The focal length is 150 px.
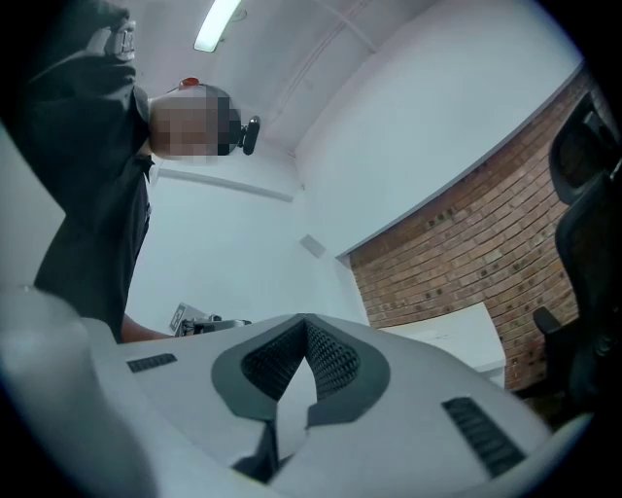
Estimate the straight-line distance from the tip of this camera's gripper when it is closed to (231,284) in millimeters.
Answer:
878

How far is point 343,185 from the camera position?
1216 mm

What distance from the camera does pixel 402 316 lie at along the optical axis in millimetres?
875

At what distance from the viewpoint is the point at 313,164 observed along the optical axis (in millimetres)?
1562

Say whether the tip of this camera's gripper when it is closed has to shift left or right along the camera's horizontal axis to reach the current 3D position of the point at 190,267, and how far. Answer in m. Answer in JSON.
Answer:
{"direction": "left", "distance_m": 0.688}

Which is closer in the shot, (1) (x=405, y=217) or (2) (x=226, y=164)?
(1) (x=405, y=217)

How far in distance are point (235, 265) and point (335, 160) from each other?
1262mm

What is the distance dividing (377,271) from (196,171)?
5.555 ft

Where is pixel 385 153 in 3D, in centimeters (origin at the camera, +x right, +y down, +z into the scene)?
(55.9, -67.0, 90.5)

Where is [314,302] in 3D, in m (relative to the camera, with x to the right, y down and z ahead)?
(0.040, 0.433, 1.066)

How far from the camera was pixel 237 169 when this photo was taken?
4.039 ft

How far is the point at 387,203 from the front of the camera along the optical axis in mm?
909

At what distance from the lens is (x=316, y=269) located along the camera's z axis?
1.249 m

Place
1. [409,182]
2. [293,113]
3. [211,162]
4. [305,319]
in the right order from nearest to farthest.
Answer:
[305,319] → [409,182] → [211,162] → [293,113]

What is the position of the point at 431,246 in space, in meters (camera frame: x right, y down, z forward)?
(0.786, 0.012, 0.780)

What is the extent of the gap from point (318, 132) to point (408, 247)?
1611mm

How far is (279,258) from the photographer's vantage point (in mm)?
1113

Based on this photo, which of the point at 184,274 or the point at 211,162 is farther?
the point at 211,162

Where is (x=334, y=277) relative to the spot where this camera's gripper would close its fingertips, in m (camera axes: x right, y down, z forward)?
(0.213, 0.212, 1.045)

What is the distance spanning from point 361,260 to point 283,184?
109.5 cm

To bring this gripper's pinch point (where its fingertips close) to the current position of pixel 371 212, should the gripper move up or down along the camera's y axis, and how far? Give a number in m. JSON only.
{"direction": "up", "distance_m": 0.285}

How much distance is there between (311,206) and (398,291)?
1.141 metres

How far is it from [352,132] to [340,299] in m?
1.463

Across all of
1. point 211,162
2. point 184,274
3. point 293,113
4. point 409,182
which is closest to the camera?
point 184,274

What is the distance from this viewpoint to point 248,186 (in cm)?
123.0

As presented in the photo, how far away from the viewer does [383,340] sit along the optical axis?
69mm

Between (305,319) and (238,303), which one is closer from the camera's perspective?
(305,319)
